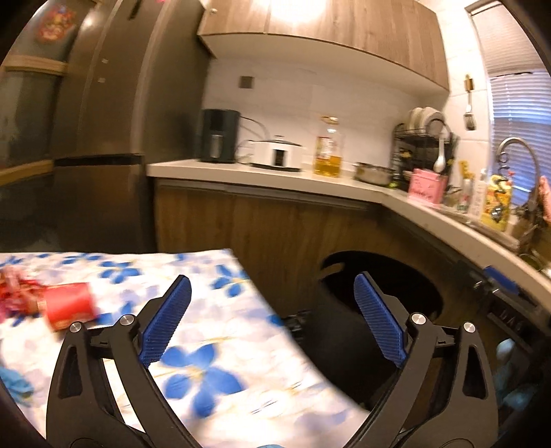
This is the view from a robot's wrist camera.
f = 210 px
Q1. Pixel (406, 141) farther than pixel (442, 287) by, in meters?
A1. 0.75 metres

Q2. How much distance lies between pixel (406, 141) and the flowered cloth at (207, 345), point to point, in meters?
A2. 1.52 metres

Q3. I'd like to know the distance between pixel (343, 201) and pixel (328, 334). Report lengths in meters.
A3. 0.64 metres

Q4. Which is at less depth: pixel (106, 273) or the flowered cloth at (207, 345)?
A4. the flowered cloth at (207, 345)

